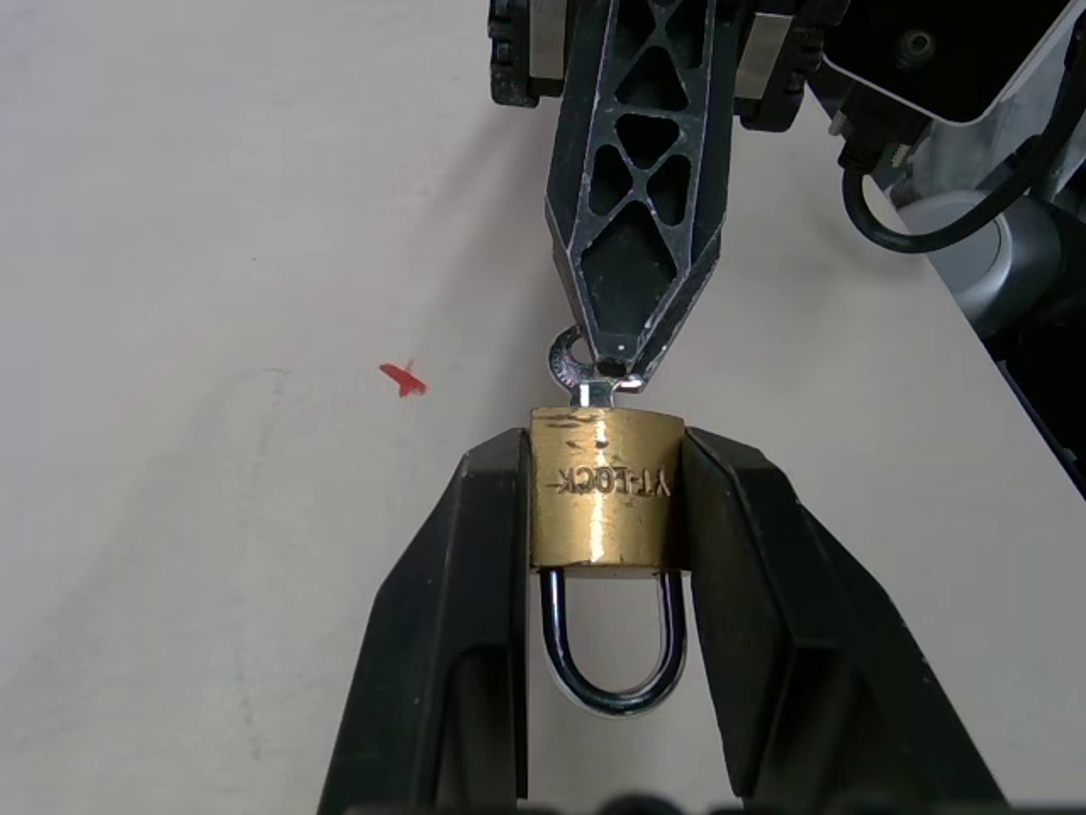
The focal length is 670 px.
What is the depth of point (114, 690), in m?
0.151
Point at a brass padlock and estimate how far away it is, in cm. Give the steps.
Location: (604, 462)
Edges: (607, 407), (609, 573)
Apparent size = √((609 - 607)² + (573 - 407)²) = 166 px
True size ≈ 2.2 cm
Depth = focal length · true size / apparent size = 670 · 2.2 / 166 = 8.9 cm
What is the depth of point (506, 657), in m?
0.061
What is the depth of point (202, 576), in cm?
16.4
